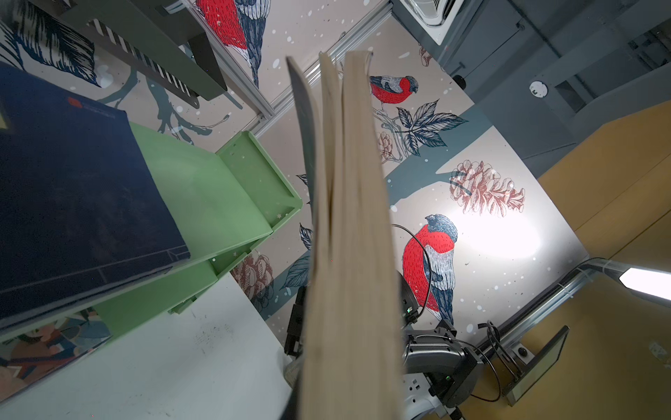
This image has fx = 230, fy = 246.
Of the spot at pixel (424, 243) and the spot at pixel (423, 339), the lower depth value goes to the spot at pixel (423, 339).
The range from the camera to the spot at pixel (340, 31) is 75 cm.
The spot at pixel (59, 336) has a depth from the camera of 22 cm.
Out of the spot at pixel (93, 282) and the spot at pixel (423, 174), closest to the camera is the spot at pixel (93, 282).
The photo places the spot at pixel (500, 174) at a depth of 74 cm.
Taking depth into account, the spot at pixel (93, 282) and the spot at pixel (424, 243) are 77 cm apart.
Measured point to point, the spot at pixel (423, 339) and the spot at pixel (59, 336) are 47 cm apart.
